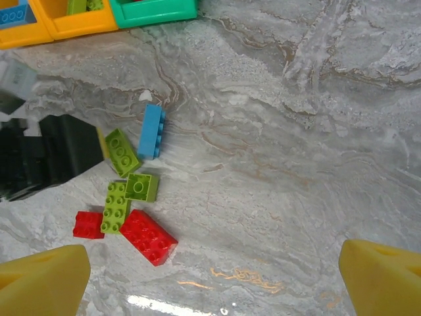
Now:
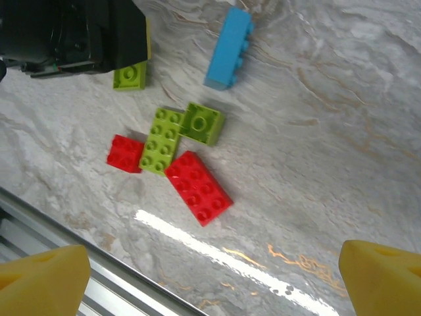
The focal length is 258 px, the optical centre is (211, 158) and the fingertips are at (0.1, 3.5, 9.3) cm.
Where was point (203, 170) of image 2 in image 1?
[149, 221]
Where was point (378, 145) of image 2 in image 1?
[265, 171]
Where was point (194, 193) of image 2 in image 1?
[144, 240]
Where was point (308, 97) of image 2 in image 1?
[213, 149]
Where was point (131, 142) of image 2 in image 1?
[91, 214]
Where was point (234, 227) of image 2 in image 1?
[182, 261]
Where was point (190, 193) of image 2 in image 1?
[140, 242]
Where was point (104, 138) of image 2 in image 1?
[70, 218]
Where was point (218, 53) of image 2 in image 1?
[143, 136]
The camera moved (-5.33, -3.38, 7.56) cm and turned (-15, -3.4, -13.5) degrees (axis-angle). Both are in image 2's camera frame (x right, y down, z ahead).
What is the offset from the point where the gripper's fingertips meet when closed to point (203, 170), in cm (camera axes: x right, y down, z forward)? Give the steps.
In image 1: (149, 221)
Lens distortion: small
Corrected for the turn = (149, 221) rotated by (15, 3.4, 13.5) degrees = (161, 139)
Disparity in x = 161 - 203 = -42 px
Pixels from centre = 161 - 211 = -50 px
Depth = (focal length × move right - pixels from centre × move ahead) / disparity = (258 × (-5.33) - (-50) × 7.56) / (-42) = (-1375.14 - (-378)) / (-42) = -997.14 / (-42) = 23.7 cm
Right of the camera = (x - centre x) × depth / focal length = (203 - 211) × 23.7 / 258 = -0.7 cm
Down from the camera = (y - centre y) × depth / focal length = (170 - 158) × 23.7 / 258 = 1.1 cm
From the fingertips = (right, down, depth) - fingertips = (-0.7, 1.1, 23.7) - (0.1, 3.5, 9.3) = (-0.8, -2.4, 14.4) cm
Would closing now pinch that exact spot? no
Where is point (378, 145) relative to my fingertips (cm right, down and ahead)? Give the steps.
In image 1: (265, 171)
Lens distortion: small
Corrected for the turn = (265, 171) rotated by (15, 3.4, 13.5) degrees = (285, 118)
Disparity in x = 285 - 378 = -93 px
Pixels from centre = 285 - 211 = 74 px
Depth = (focal length × move right - pixels from centre × move ahead) / disparity = (258 × (-5.33) - 74 × 7.56) / (-93) = (-1375.14 - 559.44) / (-93) = -1934.58 / (-93) = 20.8 cm
Right of the camera ≈ 13.6 cm
Down from the camera ≈ -1.1 cm
From the fingertips = (right, down, depth) - fingertips = (13.6, -1.1, 20.8) - (0.1, 3.5, 9.3) = (13.5, -4.6, 11.5) cm
Would closing now pinch that exact spot? no
